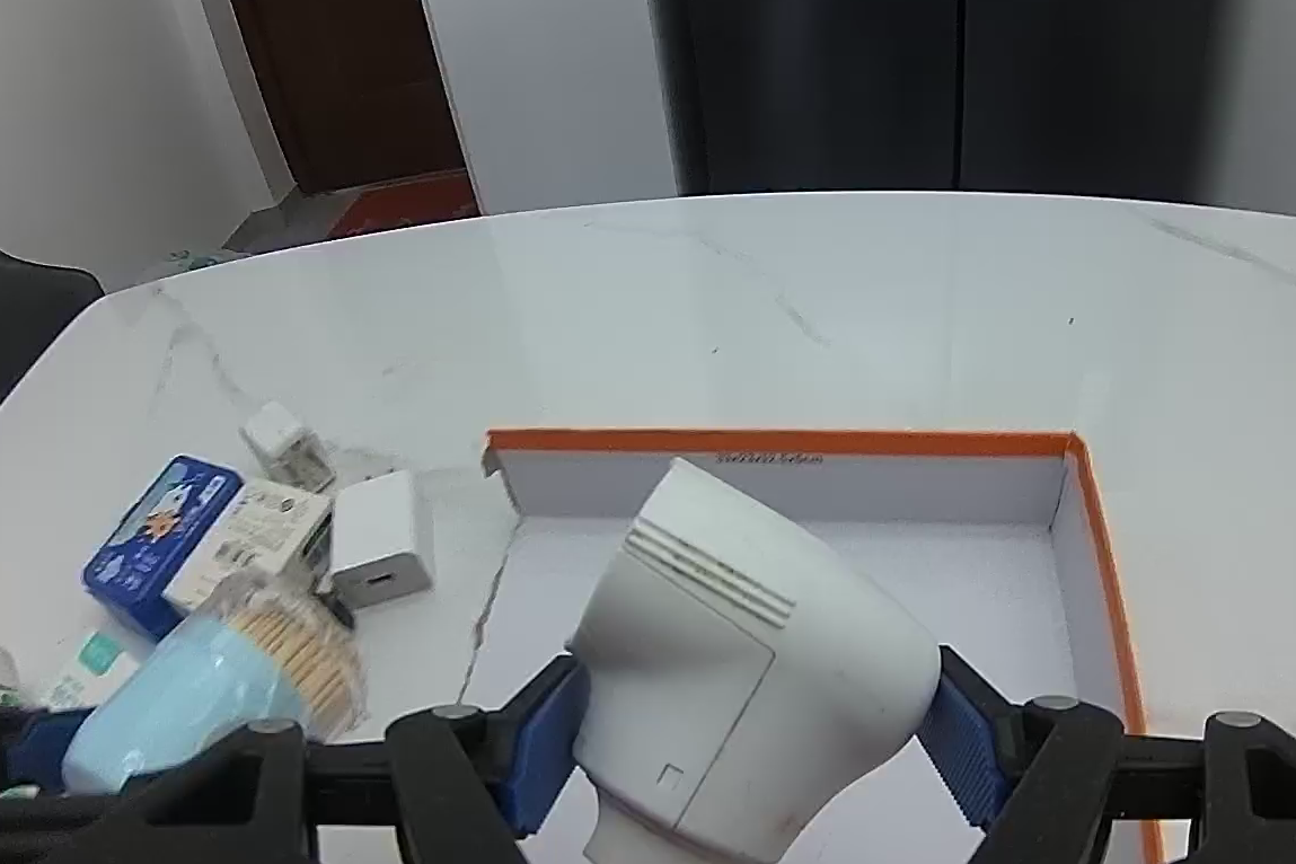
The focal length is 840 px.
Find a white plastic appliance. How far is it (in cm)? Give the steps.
Position in the image: (742, 670)
Edge pixels: (580, 624), (848, 787)
Apparent size = sqrt((848 - 580)^2 + (787 - 624)^2) = 314 px
True size: about 4.6 cm
Distance = focal length * true size / apparent size = 840 * 4.6 / 314 = 12.3 cm
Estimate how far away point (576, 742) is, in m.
0.119
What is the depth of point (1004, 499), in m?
0.320
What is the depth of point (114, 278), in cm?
163.3
